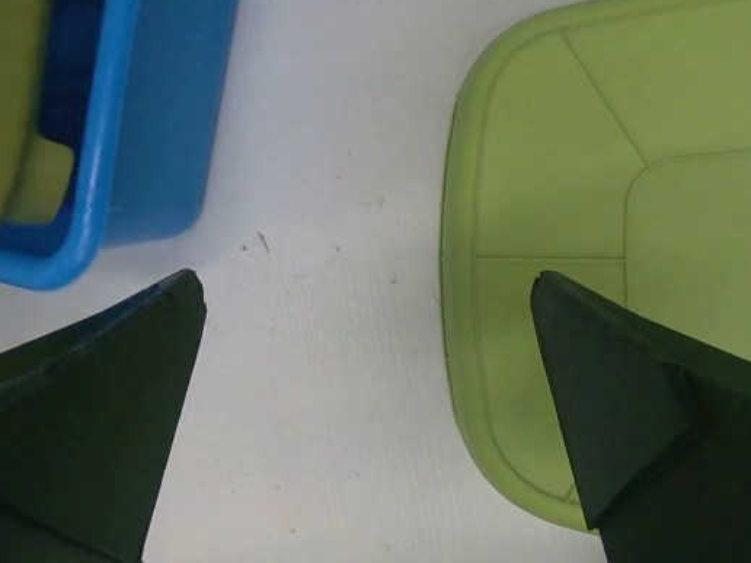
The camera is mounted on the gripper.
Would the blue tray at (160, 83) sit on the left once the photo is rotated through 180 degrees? No
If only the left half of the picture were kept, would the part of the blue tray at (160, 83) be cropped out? No
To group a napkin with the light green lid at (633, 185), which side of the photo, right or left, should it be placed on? Right
